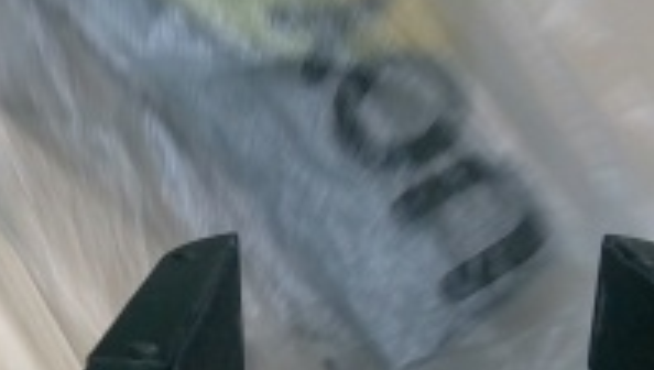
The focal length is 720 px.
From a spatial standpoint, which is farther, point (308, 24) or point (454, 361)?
point (308, 24)

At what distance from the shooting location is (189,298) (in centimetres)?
8.3

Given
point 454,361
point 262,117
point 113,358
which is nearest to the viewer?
point 113,358

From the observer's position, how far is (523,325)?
189 mm

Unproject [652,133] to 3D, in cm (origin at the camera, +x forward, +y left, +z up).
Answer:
(21.2, -9.7, 1.5)

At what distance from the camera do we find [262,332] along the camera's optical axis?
193 millimetres

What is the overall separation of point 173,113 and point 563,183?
4.57 inches

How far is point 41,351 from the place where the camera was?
0.195 m

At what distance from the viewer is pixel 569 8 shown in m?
0.232

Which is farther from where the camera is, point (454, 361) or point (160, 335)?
point (454, 361)

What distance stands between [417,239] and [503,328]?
0.034m

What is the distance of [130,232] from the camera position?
0.208 m

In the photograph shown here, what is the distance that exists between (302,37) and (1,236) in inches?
4.15

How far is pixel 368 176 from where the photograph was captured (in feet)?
0.677

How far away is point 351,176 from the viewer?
20.6 centimetres

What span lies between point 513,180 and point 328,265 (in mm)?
59

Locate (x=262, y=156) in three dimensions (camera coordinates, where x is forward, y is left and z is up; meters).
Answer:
(0.210, 0.018, 0.008)

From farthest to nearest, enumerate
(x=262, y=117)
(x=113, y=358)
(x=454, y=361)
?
1. (x=262, y=117)
2. (x=454, y=361)
3. (x=113, y=358)

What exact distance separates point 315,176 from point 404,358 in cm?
5.7

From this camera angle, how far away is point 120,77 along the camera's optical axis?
0.224 meters

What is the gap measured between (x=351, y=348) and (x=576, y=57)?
0.115m

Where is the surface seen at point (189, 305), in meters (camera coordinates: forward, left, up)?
(0.081, 0.015, -0.014)
